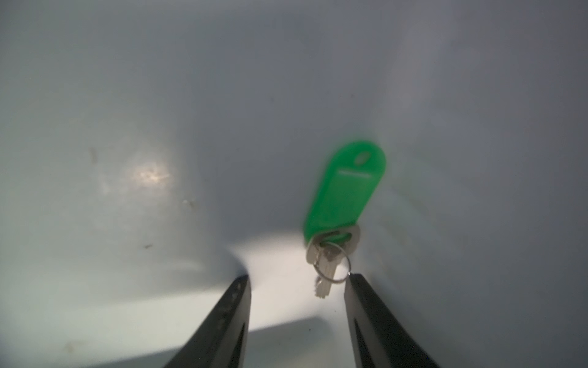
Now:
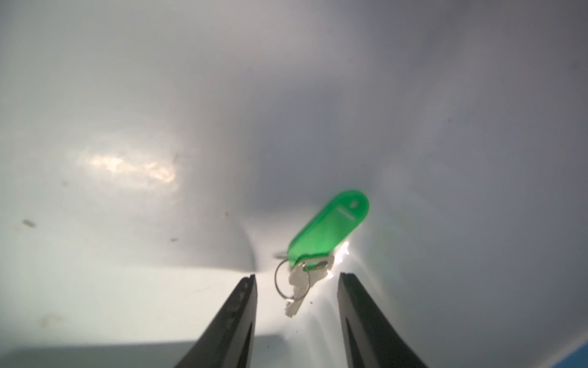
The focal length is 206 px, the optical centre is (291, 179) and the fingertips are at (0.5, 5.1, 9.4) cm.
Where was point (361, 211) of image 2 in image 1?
[376, 164]
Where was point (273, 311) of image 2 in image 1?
[302, 293]
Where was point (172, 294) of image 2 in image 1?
[177, 300]
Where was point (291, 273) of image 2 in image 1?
[306, 252]
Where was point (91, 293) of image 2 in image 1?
[92, 318]
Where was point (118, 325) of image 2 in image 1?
[141, 337]
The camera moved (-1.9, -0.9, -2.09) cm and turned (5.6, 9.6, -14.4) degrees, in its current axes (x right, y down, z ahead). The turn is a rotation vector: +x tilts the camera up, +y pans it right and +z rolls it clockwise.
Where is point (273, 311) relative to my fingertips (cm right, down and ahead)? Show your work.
Same point in image 1: (302, 293)
Lens distortion: small
With the camera's turn undone = (302, 293) rotated by (-5.6, -9.6, 14.4) degrees = (233, 318)
Shift in x = 233 - 273 = -40 px
Pixels from centre = 233 - 291 = -58 px
Depth = (focal length · move right - pixels from centre · move ahead) / shift = (206 · (-1.9) - (-58) · (-2.09)) / (-40) = (-391.4 - 121.22) / (-40) = -512.62 / (-40) = 12.8 cm
Right of the camera ≈ -1.2 cm
Down from the camera ≈ 7.6 cm
From the fingertips = (right, down, depth) - fingertips = (-1.2, 7.6, 12.8) - (0.5, 5.1, 9.4) = (-1.7, 2.5, 3.4) cm
Between the fingers? no
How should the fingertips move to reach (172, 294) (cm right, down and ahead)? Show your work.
Same point in image 1: (177, 300)
Lens distortion: small
With the camera's turn undone = (177, 300) rotated by (-5.6, -9.6, 14.4) degrees = (81, 303)
Shift in x = 81 - 172 = -91 px
Pixels from centre = 81 - 291 = -210 px
Depth = (focal length · move right - pixels from centre · move ahead) / shift = (206 · (-1.9) - (-210) · (-2.09)) / (-91) = (-391.4 - 438.9) / (-91) = -830.3 / (-91) = 9.1 cm
Right of the camera ≈ -5.3 cm
Down from the camera ≈ 4.8 cm
From the fingertips = (right, down, depth) - fingertips = (-5.3, 4.8, 9.1) - (0.5, 5.1, 9.4) = (-5.8, -0.3, -0.3) cm
Between the fingers? no
